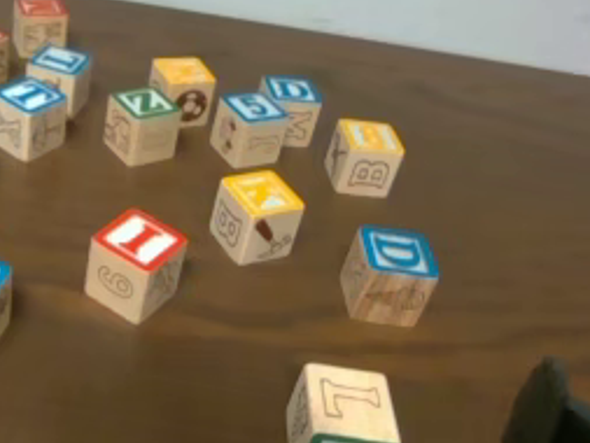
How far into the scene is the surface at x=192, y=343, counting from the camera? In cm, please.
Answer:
about 31.4 cm
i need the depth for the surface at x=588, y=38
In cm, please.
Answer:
about 63.9 cm
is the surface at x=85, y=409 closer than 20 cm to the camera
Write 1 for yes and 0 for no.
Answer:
0
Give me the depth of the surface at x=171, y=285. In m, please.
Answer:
about 0.324 m
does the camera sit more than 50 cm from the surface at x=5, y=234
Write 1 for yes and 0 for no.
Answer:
0
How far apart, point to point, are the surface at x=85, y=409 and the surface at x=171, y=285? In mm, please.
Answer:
about 71 mm
